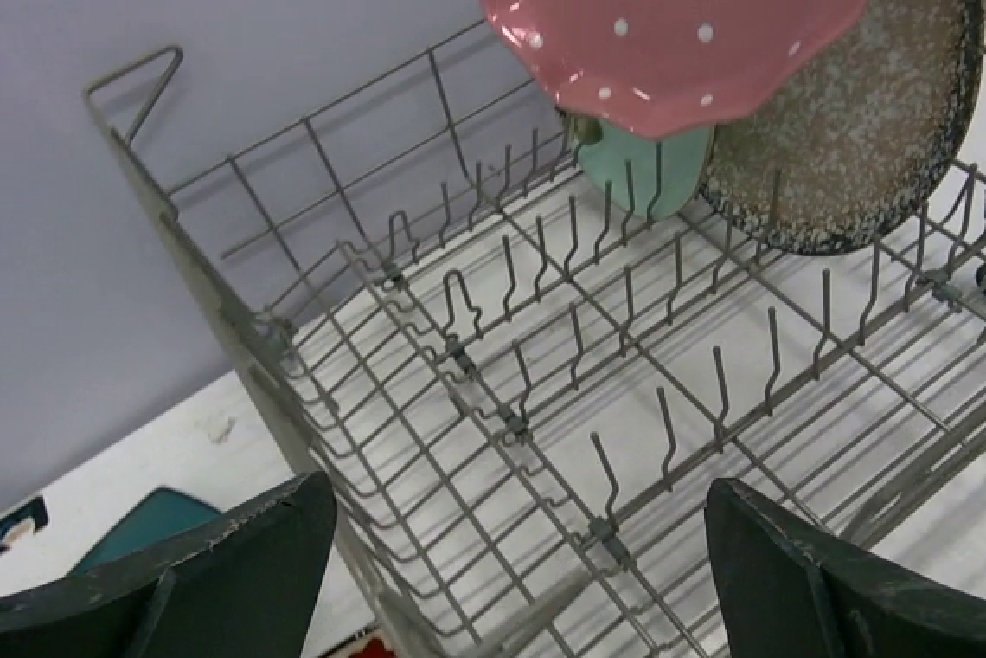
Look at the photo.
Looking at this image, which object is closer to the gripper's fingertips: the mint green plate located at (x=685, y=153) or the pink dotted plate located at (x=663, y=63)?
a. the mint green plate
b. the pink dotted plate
b
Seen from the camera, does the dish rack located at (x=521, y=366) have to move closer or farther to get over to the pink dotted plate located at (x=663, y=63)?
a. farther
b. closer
b
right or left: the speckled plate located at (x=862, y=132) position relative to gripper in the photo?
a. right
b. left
a
